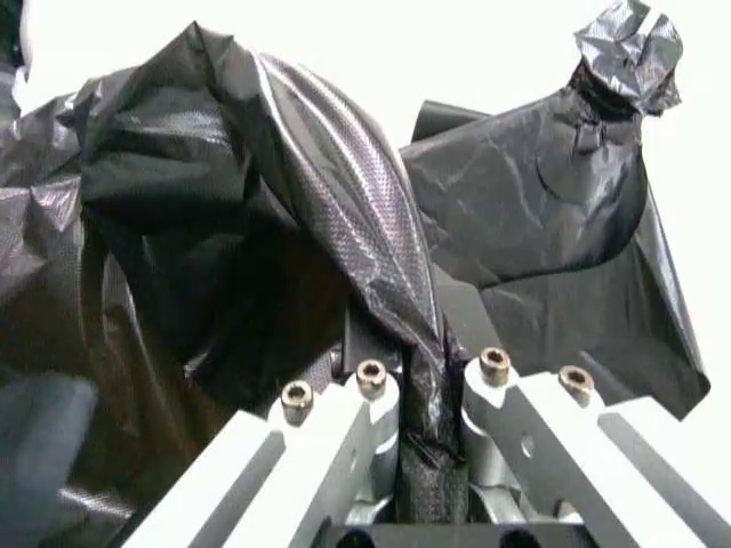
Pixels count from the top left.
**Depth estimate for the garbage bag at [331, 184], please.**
~110 millimeters

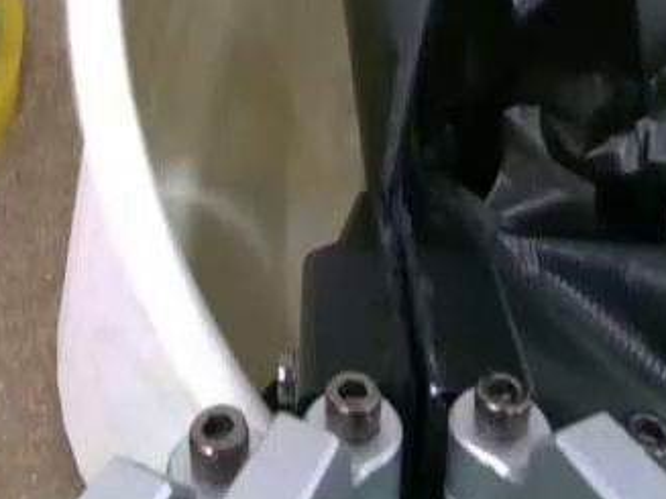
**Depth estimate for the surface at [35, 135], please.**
~418 millimeters

